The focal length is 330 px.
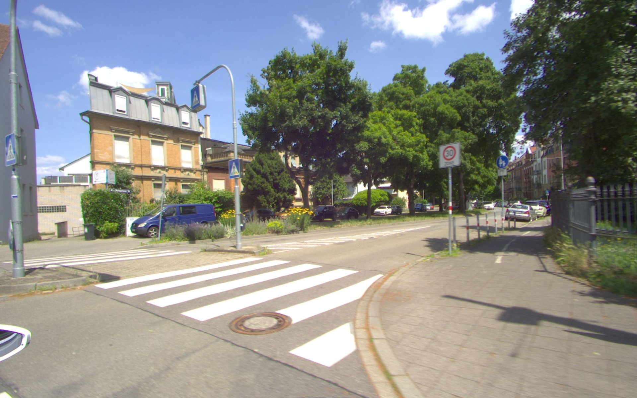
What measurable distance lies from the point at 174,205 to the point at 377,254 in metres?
14.9

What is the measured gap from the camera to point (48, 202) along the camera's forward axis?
37301 millimetres

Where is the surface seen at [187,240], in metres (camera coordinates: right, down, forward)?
(-6.03, 1.55, 14.91)

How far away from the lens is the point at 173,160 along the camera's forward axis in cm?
2656

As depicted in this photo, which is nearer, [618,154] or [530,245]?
[618,154]

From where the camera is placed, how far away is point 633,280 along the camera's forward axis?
467 cm

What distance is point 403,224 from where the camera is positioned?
78.0 ft

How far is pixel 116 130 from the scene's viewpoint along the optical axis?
23089mm

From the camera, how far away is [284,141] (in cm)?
2233

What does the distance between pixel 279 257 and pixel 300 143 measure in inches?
514

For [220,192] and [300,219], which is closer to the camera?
[300,219]

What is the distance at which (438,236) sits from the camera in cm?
1509

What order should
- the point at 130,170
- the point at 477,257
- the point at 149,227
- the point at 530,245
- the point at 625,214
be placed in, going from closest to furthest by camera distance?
the point at 477,257 → the point at 530,245 → the point at 625,214 → the point at 149,227 → the point at 130,170

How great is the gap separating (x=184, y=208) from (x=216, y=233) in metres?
7.89

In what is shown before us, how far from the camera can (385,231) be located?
1773cm

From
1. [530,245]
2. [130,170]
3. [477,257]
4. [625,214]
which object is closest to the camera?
[477,257]

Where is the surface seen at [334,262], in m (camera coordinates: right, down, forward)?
(0.42, 1.44, 8.55)

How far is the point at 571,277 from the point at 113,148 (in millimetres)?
26054

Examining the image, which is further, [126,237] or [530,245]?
[126,237]

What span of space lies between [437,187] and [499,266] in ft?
140

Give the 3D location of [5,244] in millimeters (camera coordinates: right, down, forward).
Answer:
(-16034, 1933, 16638)

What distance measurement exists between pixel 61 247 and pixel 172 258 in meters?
8.90

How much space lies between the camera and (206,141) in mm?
34869
